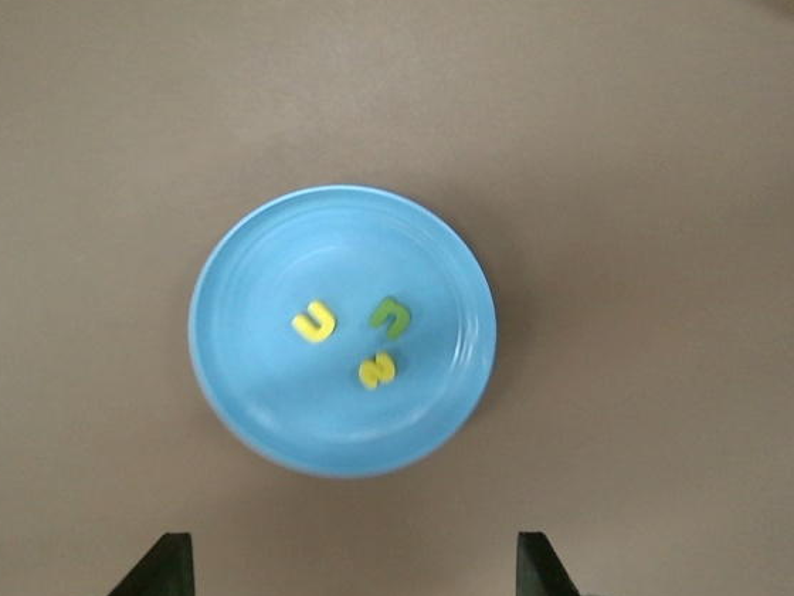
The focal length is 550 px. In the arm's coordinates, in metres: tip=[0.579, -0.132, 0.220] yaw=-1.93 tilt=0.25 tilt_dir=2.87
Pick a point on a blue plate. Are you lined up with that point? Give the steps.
Blue plate: pixel (340, 246)
Where the gripper would land: (368, 322)
Offset right in the image ≈ -0.016 m
Offset up in the image ≈ 0.052 m
Image right, in the arm's axes = (cos(yaw), sin(yaw)) = (cos(-1.93), sin(-1.93)) = (-0.352, -0.936)
Image up, in the arm's axes = (-sin(yaw), cos(yaw)) = (0.936, -0.352)
Move = offset right × image right + offset up × image up = -0.016 × (-0.352, -0.936) + 0.052 × (0.936, -0.352) = (0.054, -0.003) m
Goal = tip + move = (0.579, -0.132) + (0.054, -0.003) = (0.633, -0.135) m
Distance to move = √(0.054² + (-0.003)²) = 0.054 m
Lined up (within 0.02 m)? 0.054 ≥ 0.02, so no
